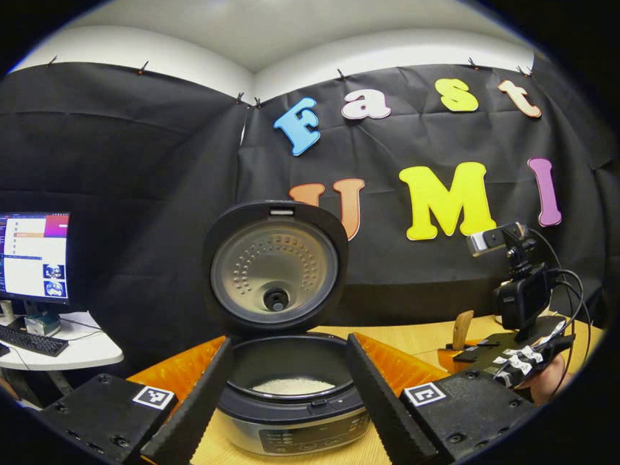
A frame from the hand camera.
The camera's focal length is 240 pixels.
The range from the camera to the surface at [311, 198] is 92.6 centimeters.
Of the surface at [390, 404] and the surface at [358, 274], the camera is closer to the surface at [390, 404].
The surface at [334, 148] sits 90.8 centimeters from the camera.
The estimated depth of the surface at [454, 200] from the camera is 66.8 centimeters.
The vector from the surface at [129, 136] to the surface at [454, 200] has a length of 124.5 centimeters.
